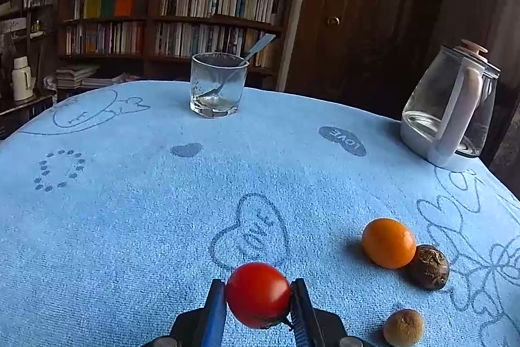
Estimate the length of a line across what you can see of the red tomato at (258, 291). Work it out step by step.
Physical size ≈ 2.6 cm
Edges: (258, 262), (258, 328)
Apparent size = 328 − 262 = 66 px
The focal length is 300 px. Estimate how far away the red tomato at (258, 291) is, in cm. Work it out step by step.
Depth = focal length × physical size ÷ apparent size = 300 × 2.6 ÷ 66 = 11.8 cm
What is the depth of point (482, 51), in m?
0.316
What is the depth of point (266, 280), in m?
0.111
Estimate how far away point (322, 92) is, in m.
1.740
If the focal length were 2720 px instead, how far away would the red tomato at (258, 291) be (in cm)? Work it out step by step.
Depth = focal length × physical size ÷ apparent size = 2720 × 2.6 ÷ 66 = 107.2 cm
